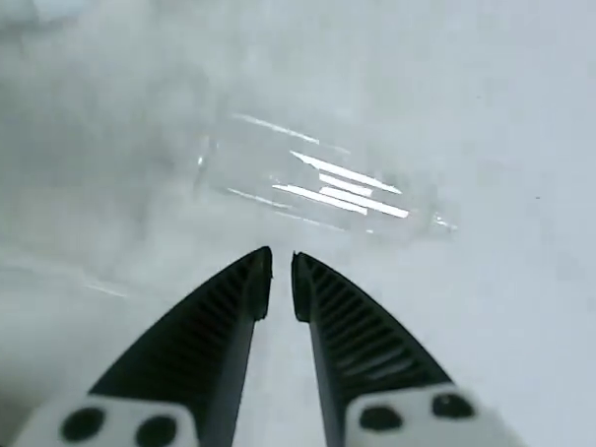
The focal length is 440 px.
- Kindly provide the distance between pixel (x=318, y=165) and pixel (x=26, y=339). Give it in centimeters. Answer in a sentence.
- The vector from pixel (x=318, y=165) to pixel (x=26, y=339) has a length of 13.6 centimetres.
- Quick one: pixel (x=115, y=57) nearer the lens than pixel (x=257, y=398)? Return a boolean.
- true
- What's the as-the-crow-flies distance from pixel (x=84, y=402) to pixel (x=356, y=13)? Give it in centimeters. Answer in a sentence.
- The real-world distance between pixel (x=84, y=402) and pixel (x=356, y=13) is approximately 18.7 centimetres.
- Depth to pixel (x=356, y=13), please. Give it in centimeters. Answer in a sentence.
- In this image, the depth of pixel (x=356, y=13) is roughly 20.1 centimetres.
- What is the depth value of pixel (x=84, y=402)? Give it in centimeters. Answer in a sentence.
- From the viewpoint of this photo, pixel (x=84, y=402) is 7.6 centimetres away.
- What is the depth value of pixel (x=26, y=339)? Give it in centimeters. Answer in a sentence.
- Looking through the camera, pixel (x=26, y=339) is about 17.4 centimetres away.
